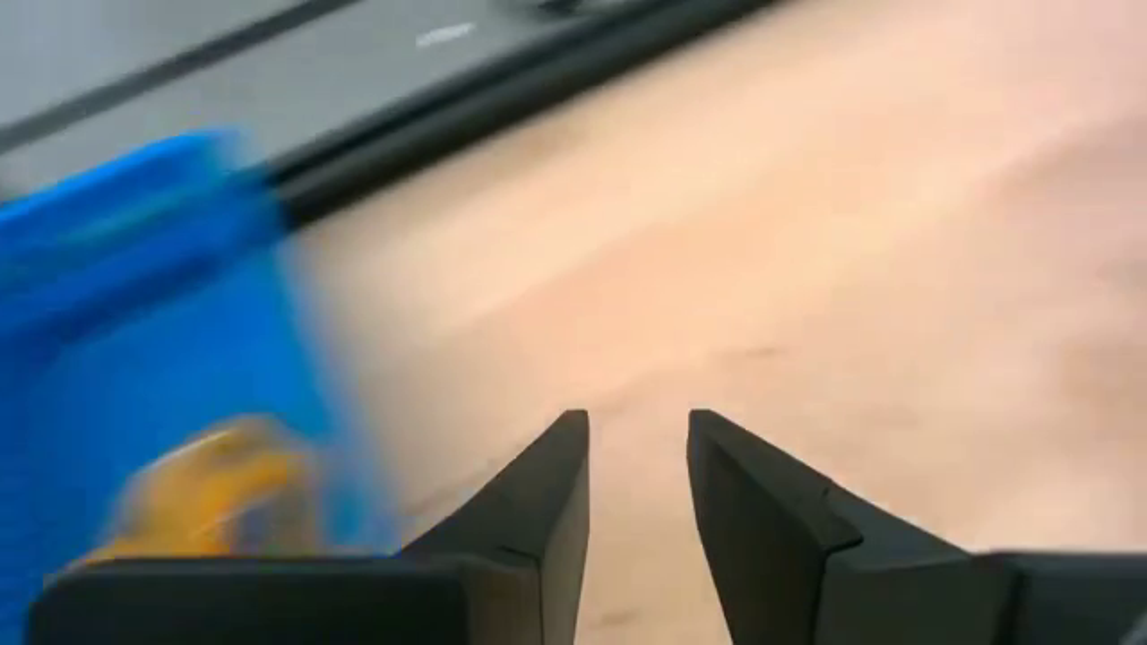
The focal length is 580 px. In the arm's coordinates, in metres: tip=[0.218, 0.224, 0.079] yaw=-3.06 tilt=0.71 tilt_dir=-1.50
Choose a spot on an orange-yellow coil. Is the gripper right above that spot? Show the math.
Orange-yellow coil: at (212, 484)
Spot straight below the gripper: (609, 478)
Gap right in the picture ≈ -0.114 m
Gap up in the picture ≈ -0.005 m
Picture right, in the arm's axes = (cos(yaw), sin(yaw)) = (cos(-3.06), sin(-3.06)) = (-0.997, -0.082)
Picture up, in the arm's axes = (-sin(yaw), cos(yaw)) = (0.082, -0.997)
Move = gap right × picture right + gap up × picture up = -0.114 × (-0.997, -0.082) + (-0.005) × (0.082, -0.997) = (0.113, 0.014) m
Target = tip + move = (0.218, 0.224) + (0.113, 0.014) = (0.331, 0.238) m
Length of the move = √(0.113² + 0.014²) = 0.114 m
Lined up (within 0.02 m)? 0.114 ≥ 0.02, so no
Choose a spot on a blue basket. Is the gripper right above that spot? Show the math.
Blue basket: at (124, 341)
Spot straight below the gripper: (609, 478)
Gap right in the picture ≈ -0.169 m
Gap up in the picture ≈ 0.046 m
Picture right, in the arm's axes = (cos(yaw), sin(yaw)) = (cos(-3.06), sin(-3.06)) = (-0.997, -0.082)
Picture up, in the arm's axes = (-sin(yaw), cos(yaw)) = (0.082, -0.997)
Move = gap right × picture right + gap up × picture up = -0.169 × (-0.997, -0.082) + 0.046 × (0.082, -0.997) = (0.172, -0.032) m
Target = tip + move = (0.218, 0.224) + (0.172, -0.032) = (0.390, 0.192) m
Length of the move = √(0.172² + (-0.032)²) = 0.175 m
Lined up (within 0.02 m)? 0.175 ≥ 0.02, so no
